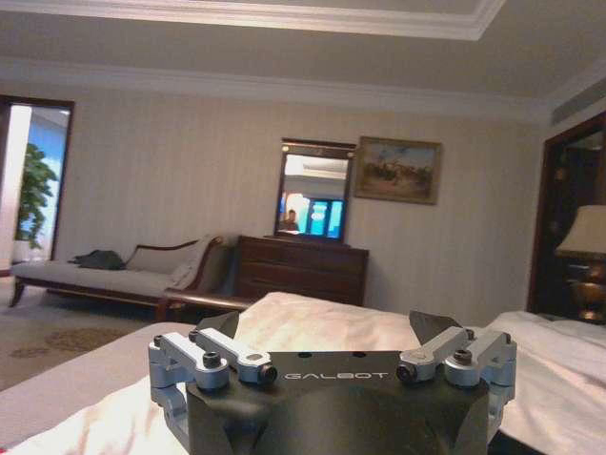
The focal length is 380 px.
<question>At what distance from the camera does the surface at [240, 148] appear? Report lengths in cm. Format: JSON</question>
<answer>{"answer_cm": 383}</answer>
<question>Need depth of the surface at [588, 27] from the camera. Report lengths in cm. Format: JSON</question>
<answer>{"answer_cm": 245}</answer>
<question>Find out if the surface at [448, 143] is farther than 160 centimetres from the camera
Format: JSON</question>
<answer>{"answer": true}</answer>
